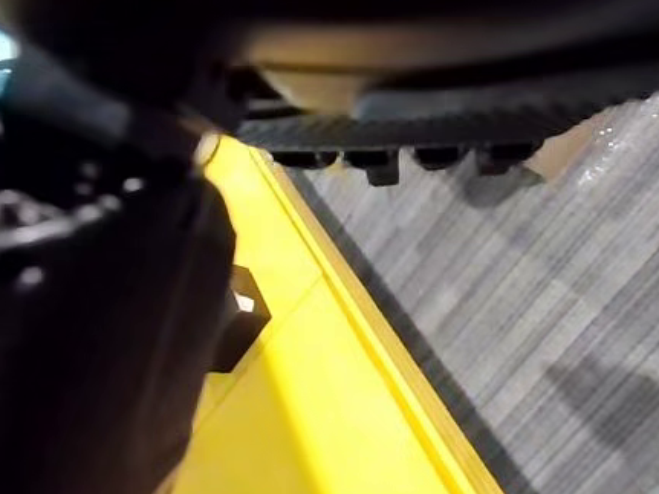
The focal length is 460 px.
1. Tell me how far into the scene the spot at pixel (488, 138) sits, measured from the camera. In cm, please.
Approximately 7.6 centimetres.
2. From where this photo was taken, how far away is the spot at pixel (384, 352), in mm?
Approximately 506 millimetres.
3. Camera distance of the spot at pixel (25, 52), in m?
Approximately 0.046 metres.
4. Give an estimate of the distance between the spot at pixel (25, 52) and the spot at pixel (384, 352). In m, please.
Approximately 0.488 metres.
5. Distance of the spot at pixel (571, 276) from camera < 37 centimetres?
No.
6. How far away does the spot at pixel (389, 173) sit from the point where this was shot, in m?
Approximately 0.108 metres.
